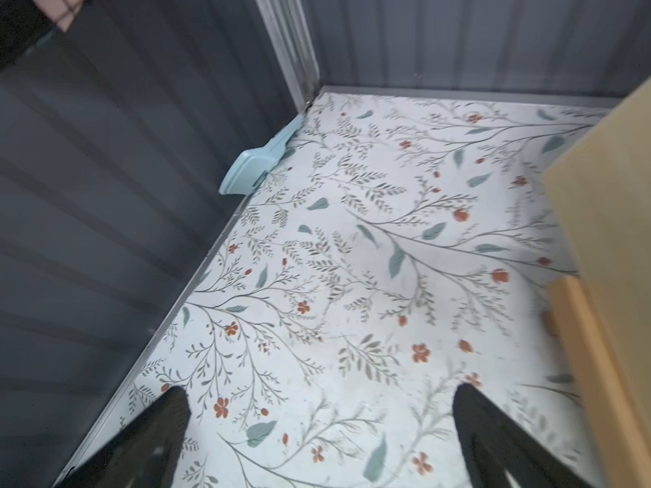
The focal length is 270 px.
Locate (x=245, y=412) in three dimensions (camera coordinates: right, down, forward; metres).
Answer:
(-0.080, 0.159, 0.273)

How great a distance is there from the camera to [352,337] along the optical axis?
0.280m

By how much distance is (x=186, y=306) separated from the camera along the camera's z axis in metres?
0.351

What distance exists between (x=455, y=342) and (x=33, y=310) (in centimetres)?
42.4

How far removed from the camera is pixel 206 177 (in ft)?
1.355

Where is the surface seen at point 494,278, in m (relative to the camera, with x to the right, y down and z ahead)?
(0.164, 0.032, 0.270)

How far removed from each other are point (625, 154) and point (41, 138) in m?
0.451

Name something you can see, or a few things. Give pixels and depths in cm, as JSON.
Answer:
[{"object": "light blue clip", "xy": [258, 169], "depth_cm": 39.7}, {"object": "flowered bench", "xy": [351, 253], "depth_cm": 32.5}]

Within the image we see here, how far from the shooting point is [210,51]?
36.8 cm

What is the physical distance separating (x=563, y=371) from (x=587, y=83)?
0.340m

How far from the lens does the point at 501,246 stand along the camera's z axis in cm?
28.3

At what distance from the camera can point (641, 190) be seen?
153mm

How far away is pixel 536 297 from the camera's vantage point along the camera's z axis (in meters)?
0.254

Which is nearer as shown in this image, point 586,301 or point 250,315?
point 586,301

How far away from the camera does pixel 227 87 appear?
0.405 metres

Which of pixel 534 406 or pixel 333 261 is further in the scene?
pixel 333 261

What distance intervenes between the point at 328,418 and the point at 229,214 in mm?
336

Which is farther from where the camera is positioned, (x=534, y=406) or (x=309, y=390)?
(x=309, y=390)
